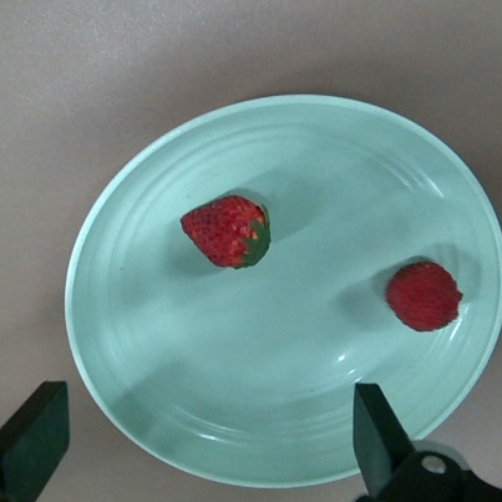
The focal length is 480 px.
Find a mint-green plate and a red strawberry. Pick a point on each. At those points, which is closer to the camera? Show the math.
Mint-green plate: at (227, 368), depth ≈ 24.5 cm
Red strawberry: at (229, 229), depth ≈ 19.5 cm
Compare the depths: 19.5 < 24.5
Answer: red strawberry
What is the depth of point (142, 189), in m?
0.207
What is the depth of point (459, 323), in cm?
23.6
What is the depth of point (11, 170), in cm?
21.3
